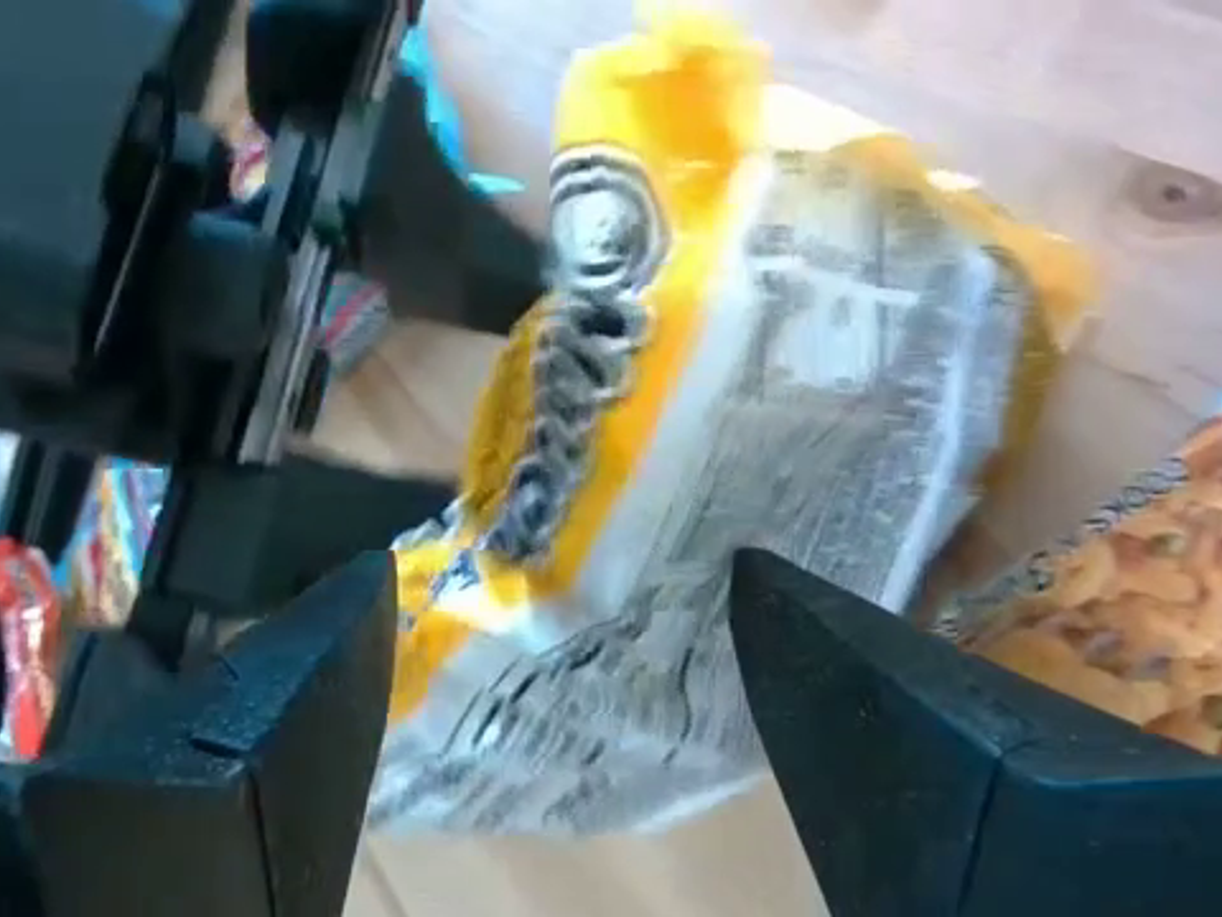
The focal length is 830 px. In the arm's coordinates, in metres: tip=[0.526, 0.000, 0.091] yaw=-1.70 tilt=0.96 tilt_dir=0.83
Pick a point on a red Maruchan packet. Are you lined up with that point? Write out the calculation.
Red Maruchan packet: pixel (26, 597)
Spot straight below the gripper: (583, 597)
Offset right in the picture ≈ -0.377 m
Offset up in the picture ≈ -0.011 m
Picture right, in the arm's axes = (cos(yaw), sin(yaw)) = (cos(-1.70), sin(-1.70)) = (-0.129, -0.992)
Picture up, in the arm's axes = (-sin(yaw), cos(yaw)) = (0.992, -0.129)
Move = offset right × picture right + offset up × picture up = -0.377 × (-0.129, -0.992) + (-0.011) × (0.992, -0.129) = (0.038, 0.375) m
Goal = tip + move = (0.526, 0.000) + (0.038, 0.375) = (0.564, 0.375) m
Distance to move = √(0.038² + 0.375²) = 0.377 m
Lined up (within 0.02 m)? 0.377 ≥ 0.02, so no
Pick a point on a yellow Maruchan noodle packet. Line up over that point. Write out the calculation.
Yellow Maruchan noodle packet: pixel (721, 243)
Spot straight below the gripper: (583, 597)
Offset right in the picture ≈ 0.021 m
Offset up in the picture ≈ 0.044 m
Picture right, in the arm's axes = (cos(yaw), sin(yaw)) = (cos(-1.70), sin(-1.70)) = (-0.129, -0.992)
Picture up, in the arm's axes = (-sin(yaw), cos(yaw)) = (0.992, -0.129)
Move = offset right × picture right + offset up × picture up = 0.021 × (-0.129, -0.992) + 0.044 × (0.992, -0.129) = (0.041, -0.027) m
Goal = tip + move = (0.526, 0.000) + (0.041, -0.027) = (0.567, -0.027) m
Distance to move = √(0.041² + (-0.027)²) = 0.049 m
Lined up to begin with (within 0.02 m)? 0.049 ≥ 0.02, so no
